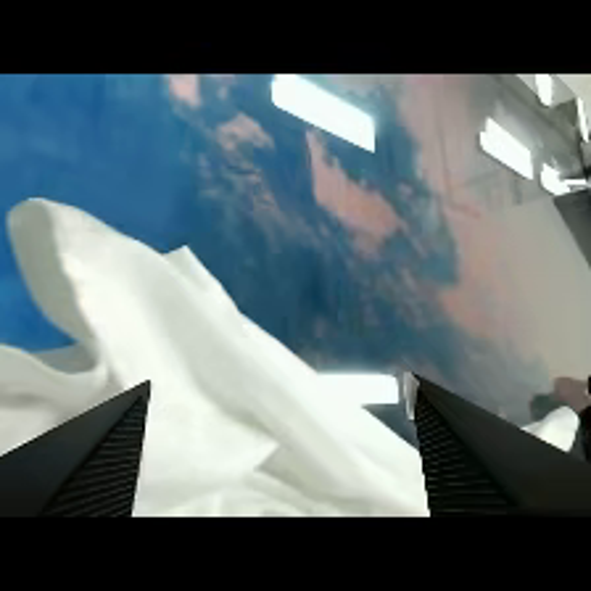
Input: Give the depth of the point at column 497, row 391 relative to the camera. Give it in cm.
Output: It's about 65.2 cm away.
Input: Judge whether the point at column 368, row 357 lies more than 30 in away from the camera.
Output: No
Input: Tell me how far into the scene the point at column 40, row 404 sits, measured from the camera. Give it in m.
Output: 0.293 m.
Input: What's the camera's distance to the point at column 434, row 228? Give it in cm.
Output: Approximately 61.7 cm.
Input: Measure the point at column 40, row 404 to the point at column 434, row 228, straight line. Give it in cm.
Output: approx 43.5 cm
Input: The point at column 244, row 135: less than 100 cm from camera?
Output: Yes
